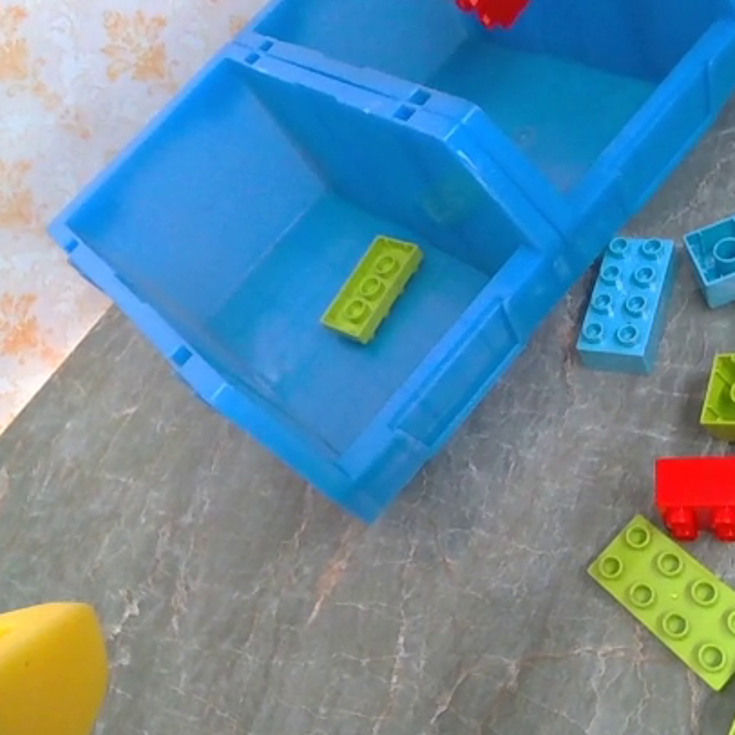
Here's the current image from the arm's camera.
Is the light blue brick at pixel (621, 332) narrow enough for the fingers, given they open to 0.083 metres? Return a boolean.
True

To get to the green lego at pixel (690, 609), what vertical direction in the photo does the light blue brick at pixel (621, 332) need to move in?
Down

